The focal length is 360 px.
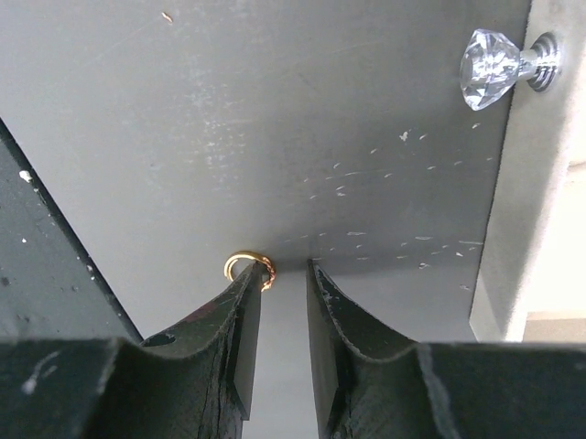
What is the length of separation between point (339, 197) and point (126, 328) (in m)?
0.129

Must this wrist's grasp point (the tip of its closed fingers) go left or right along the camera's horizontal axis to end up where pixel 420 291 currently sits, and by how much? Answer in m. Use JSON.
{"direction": "right", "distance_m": 0.059}

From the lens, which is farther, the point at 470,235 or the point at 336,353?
the point at 470,235

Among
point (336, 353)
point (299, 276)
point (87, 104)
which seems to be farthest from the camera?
point (299, 276)

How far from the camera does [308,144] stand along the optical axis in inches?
4.73

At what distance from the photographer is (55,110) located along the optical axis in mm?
119

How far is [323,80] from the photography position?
108 millimetres

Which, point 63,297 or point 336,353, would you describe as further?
point 63,297

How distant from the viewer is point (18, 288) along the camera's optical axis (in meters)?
0.165

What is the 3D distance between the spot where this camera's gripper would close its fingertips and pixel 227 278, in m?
0.026

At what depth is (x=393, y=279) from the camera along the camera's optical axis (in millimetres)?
151

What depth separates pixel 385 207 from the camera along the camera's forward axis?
0.432 ft

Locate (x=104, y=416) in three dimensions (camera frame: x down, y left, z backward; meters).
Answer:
(0.017, 0.016, -0.030)

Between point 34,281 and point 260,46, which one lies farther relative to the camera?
point 34,281

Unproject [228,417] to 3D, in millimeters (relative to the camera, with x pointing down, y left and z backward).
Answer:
(40, 13, -72)

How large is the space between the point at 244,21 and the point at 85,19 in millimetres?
46

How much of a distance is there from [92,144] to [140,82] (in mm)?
31

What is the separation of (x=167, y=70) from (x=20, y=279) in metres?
0.124

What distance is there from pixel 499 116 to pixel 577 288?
0.081m

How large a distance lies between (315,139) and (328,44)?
0.095ft

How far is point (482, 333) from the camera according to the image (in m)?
0.148

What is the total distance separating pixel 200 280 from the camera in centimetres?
15.9

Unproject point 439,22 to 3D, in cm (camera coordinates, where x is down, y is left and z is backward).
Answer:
(-5.5, -4.0, -9.8)

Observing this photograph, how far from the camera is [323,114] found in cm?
11.4

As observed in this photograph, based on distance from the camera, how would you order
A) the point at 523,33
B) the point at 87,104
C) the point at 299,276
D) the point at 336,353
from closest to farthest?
1. the point at 336,353
2. the point at 523,33
3. the point at 87,104
4. the point at 299,276

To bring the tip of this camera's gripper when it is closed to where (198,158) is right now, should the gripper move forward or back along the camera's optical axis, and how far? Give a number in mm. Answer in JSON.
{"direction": "back", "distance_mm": 23}

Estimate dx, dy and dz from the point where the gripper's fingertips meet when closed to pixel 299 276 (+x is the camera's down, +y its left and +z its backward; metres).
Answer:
(0.003, -0.007, -0.005)
